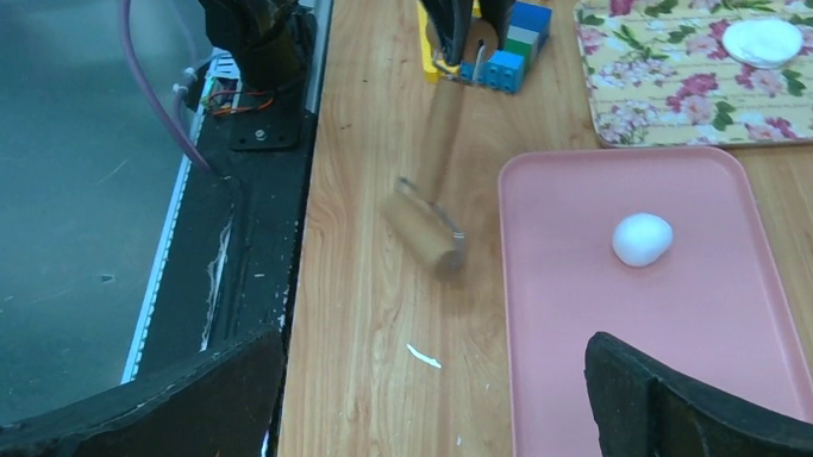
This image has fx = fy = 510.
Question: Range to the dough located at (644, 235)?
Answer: roughly 40.3 centimetres

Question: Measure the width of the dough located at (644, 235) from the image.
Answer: roughly 4.5 centimetres

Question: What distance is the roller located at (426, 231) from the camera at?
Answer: roughly 42.8 centimetres

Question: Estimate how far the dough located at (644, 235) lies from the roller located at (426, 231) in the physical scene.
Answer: roughly 17.5 centimetres

